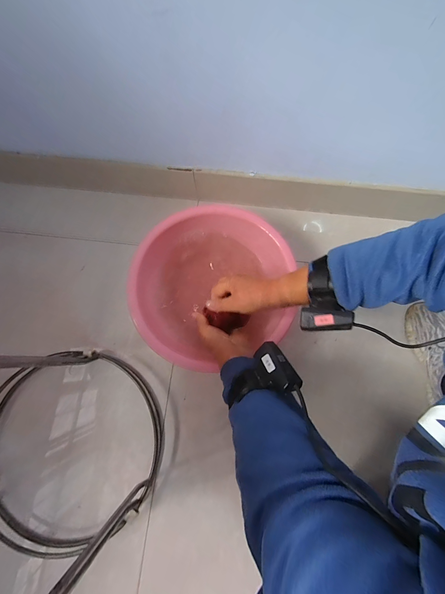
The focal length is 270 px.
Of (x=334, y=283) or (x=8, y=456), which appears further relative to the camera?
(x=8, y=456)

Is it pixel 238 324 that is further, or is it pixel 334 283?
pixel 238 324

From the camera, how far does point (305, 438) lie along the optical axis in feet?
0.99

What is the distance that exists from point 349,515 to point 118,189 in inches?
28.80

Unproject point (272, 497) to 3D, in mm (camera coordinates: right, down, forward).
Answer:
(46, 183, 249)

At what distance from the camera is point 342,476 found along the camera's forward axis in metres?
0.25

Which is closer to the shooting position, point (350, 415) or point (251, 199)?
point (350, 415)

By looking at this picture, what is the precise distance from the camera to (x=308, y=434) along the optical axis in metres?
0.31

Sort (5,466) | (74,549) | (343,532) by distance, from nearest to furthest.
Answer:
(343,532) → (74,549) → (5,466)

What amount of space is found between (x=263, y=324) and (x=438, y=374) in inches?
13.47

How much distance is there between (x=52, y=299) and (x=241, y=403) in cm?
51.2

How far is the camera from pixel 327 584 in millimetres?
165

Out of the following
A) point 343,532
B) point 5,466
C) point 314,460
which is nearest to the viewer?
point 343,532

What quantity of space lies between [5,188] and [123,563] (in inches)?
33.40

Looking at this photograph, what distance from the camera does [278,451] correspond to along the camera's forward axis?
0.941 ft

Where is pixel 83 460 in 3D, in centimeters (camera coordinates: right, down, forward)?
(-27.6, 32.5, 54.1)

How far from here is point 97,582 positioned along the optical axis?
1.566 feet

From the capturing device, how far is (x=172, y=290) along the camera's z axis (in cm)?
58.4

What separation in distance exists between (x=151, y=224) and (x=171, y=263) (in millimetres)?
145

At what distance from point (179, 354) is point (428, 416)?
36.1cm

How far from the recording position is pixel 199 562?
49.9 cm

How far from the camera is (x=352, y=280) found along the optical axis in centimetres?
35.6

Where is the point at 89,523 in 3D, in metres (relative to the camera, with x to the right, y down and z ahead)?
(-0.264, 0.448, 0.540)
